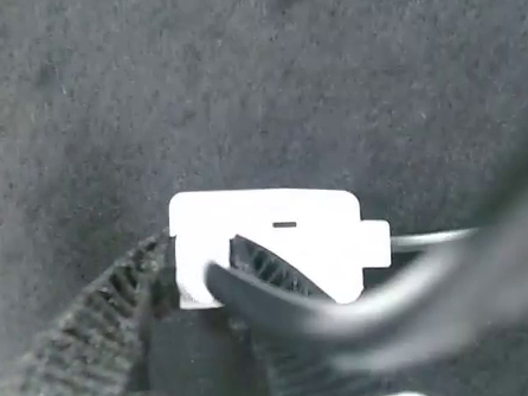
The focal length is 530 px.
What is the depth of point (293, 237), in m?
0.125
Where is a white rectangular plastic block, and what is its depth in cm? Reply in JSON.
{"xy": [270, 242], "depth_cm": 12.4}
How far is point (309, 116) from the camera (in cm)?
13.0
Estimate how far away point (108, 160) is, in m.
0.140
